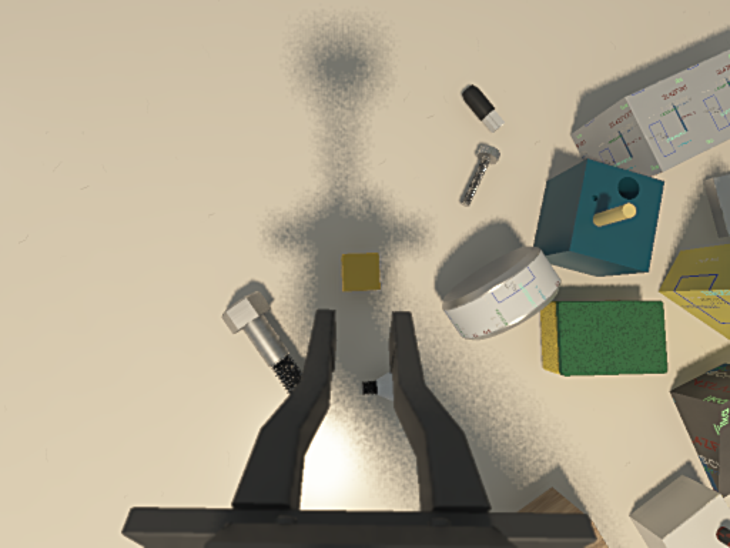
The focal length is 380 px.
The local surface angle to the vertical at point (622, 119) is 0 degrees.
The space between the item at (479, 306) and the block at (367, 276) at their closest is 2.0 inches.
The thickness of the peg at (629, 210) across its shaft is 0.4 inches.
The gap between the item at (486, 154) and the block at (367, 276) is 3.5 inches.
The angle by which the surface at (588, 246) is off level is 1 degree.
